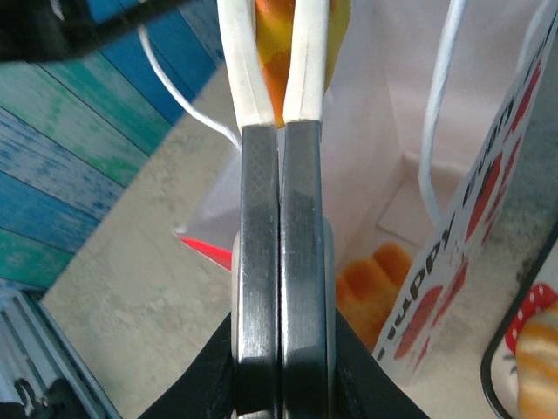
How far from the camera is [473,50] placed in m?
0.23

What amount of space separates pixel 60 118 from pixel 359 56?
51.3 cm

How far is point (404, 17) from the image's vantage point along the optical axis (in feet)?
0.76

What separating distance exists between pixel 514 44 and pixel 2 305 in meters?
0.81

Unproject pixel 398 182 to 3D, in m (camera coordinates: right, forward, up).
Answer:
(0.147, 0.420, 0.030)

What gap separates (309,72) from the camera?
3.21 inches

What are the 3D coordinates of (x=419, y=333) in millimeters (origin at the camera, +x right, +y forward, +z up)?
(85, 205, -76)

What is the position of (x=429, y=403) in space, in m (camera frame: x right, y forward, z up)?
(0.141, 0.317, -0.184)

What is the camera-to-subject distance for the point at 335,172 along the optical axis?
0.31 metres

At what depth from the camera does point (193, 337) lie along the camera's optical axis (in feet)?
1.45

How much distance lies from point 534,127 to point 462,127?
0.15 m

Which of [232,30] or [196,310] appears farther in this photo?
[196,310]

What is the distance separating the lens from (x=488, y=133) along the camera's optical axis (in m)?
0.14

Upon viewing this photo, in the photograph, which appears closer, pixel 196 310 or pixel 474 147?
pixel 474 147

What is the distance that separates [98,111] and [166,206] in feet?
0.70

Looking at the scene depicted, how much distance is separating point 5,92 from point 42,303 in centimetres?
35.8

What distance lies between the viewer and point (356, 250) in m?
0.41

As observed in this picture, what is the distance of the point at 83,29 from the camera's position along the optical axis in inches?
6.00

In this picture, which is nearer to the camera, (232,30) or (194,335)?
(232,30)

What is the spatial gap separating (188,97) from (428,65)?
575mm

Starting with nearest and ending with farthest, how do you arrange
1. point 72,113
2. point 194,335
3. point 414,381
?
point 414,381 < point 194,335 < point 72,113

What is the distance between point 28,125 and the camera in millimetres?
525

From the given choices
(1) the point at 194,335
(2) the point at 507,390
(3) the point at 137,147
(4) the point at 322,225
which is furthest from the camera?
(3) the point at 137,147
